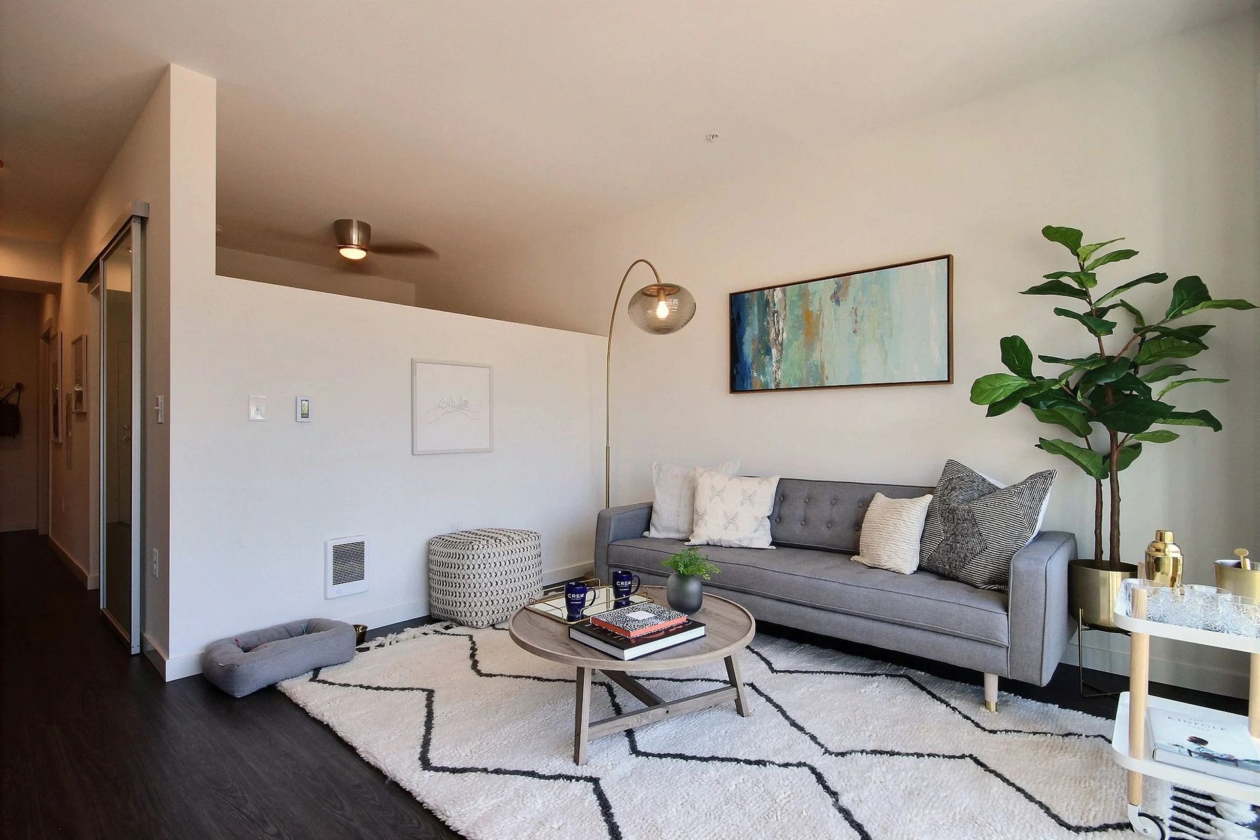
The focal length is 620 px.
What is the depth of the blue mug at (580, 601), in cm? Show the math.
Endpoints: (578, 580), (578, 620)
True span ≈ 15.1 cm
Apparent span = 620 − 580 = 40 px
Depth = focal length × true span ÷ apparent span = 620 × 15.1 ÷ 40 = 234.1 cm
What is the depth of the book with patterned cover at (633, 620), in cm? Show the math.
Endpoints: (590, 619), (687, 617)
True span ≈ 33.8 cm
Apparent span = √((687 − 590)² + (619 − 617)²) = 97 px
Depth = focal length × true span ÷ apparent span = 620 × 33.8 ÷ 97 = 216.0 cm
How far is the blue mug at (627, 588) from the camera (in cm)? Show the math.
Endpoints: (625, 569), (625, 606)
True span ≈ 14.9 cm
Apparent span = 606 − 569 = 37 px
Depth = focal length × true span ÷ apparent span = 620 × 14.9 ÷ 37 = 249.7 cm
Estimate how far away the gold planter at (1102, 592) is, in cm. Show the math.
Endpoints: (1101, 561), (1101, 628)
True span ≈ 27.0 cm
Apparent span = 628 − 561 = 67 px
Depth = focal length × true span ÷ apparent span = 620 × 27.0 ÷ 67 = 249.9 cm
